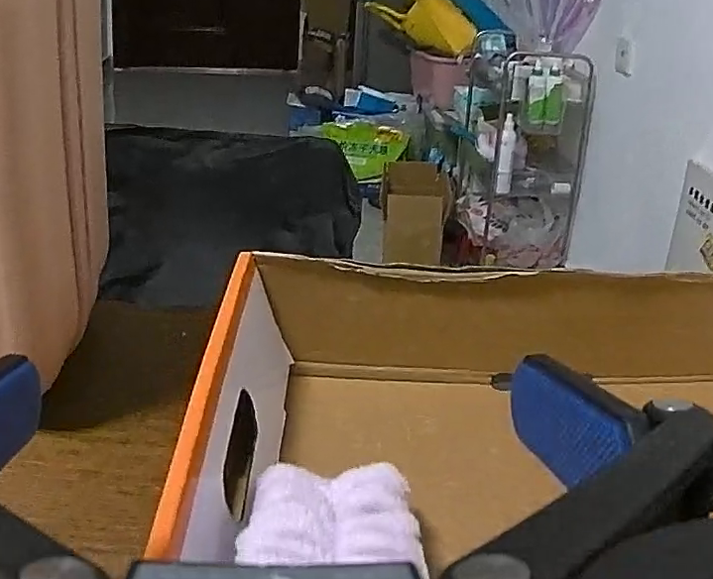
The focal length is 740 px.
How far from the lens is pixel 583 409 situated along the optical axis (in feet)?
0.391

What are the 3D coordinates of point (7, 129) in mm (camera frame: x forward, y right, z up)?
(260, -135, 60)

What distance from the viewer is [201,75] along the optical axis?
14.532 ft

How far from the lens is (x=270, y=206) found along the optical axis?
3.607ft

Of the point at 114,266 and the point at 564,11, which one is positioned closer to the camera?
the point at 114,266

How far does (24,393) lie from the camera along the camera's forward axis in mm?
131

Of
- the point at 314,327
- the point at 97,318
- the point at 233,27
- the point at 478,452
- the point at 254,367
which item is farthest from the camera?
the point at 233,27

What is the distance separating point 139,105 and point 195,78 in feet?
2.429

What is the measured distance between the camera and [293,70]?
178.58 inches

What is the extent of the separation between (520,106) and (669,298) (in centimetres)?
154.4

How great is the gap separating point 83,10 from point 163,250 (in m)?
0.823

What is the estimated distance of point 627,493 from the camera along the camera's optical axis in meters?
0.081

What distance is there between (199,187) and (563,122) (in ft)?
3.735

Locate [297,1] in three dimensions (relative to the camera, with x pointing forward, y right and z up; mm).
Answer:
(4313, -343, 1763)

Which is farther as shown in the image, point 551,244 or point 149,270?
point 551,244

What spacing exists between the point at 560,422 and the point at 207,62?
467.7cm

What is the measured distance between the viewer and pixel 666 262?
58.62 inches

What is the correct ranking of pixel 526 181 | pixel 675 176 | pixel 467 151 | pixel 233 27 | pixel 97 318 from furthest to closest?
pixel 233 27 > pixel 467 151 > pixel 526 181 > pixel 675 176 > pixel 97 318

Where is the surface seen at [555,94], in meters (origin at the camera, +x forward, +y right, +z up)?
(1.750, 0.501, 0.468)

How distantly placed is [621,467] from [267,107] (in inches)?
151.65

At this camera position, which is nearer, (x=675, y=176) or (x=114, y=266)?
(x=114, y=266)

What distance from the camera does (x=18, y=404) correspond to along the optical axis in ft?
0.423

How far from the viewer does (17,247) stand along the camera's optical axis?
11.12 inches
